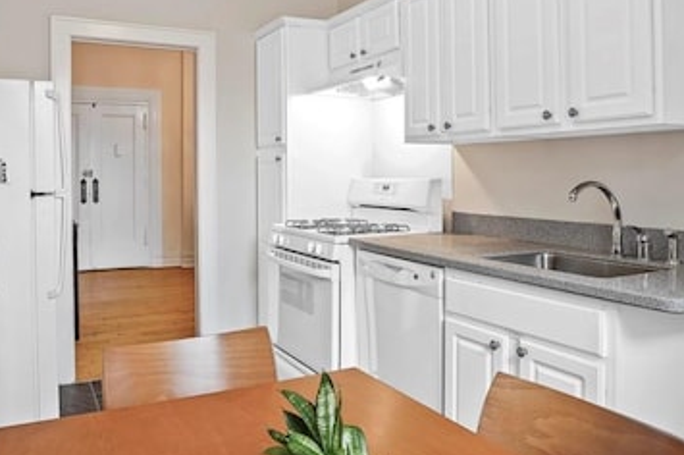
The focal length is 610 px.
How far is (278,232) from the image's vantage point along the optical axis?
11.7ft

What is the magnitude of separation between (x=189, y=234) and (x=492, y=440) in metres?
6.71

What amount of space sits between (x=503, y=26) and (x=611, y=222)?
92 cm

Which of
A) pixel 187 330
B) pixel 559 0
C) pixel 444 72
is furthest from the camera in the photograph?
pixel 187 330

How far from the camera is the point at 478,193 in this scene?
325cm

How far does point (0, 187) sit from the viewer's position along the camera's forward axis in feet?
8.41

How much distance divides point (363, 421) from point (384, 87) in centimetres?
262

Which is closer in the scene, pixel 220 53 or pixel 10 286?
pixel 10 286

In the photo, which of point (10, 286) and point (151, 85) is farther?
point (151, 85)

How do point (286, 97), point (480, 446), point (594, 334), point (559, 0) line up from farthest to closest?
point (286, 97)
point (559, 0)
point (594, 334)
point (480, 446)

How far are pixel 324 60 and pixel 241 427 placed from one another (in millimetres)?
3010

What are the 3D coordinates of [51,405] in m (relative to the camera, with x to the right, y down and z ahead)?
(-1.39, 0.84, 2.90)

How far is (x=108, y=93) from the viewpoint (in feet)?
23.3

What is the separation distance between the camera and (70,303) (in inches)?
141

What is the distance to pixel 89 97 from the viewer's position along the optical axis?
23.0 ft

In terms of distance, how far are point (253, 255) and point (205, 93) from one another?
114cm

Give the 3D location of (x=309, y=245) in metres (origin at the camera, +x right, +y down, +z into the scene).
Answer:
(-0.18, 0.09, 3.26)

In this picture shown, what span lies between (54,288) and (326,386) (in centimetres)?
245

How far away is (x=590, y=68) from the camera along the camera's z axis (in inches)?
88.8

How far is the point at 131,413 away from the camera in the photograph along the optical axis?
1.24 metres

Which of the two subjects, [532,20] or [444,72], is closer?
[532,20]

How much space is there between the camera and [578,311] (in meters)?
1.98

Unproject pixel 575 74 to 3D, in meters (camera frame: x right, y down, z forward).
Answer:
(0.86, -0.57, 2.31)
